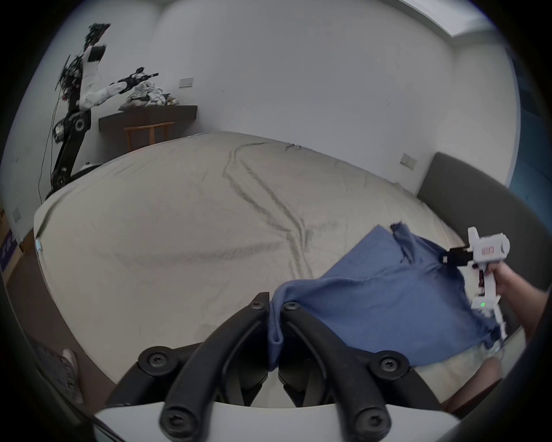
Going straight from the surface at [392, 289] to the surface at [242, 93] covers 1540 millimetres.
Seen from the camera, of the surface at [392, 289] and the surface at [139, 211] the further one is the surface at [139, 211].
The 3D distance between the surface at [384, 292] and the surface at [328, 262] comes to 117 millimetres.
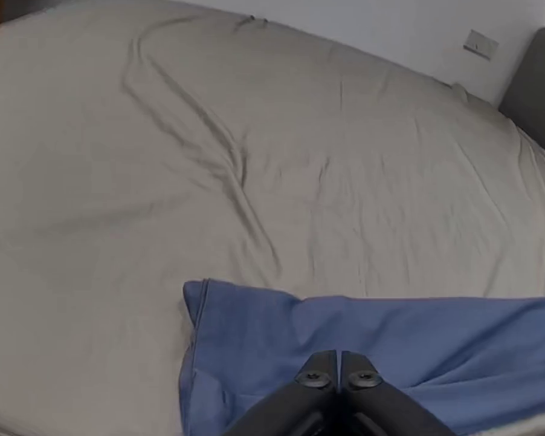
Going straight from the surface at [380, 83] to the surface at [159, 323] covers 999 millimetres.
Seen from the camera, of the surface at [365, 46] and the surface at [380, 83] the further one is the surface at [365, 46].
The 3D distance between the surface at [365, 46] and the surface at [323, 23] comes to 217 millimetres.
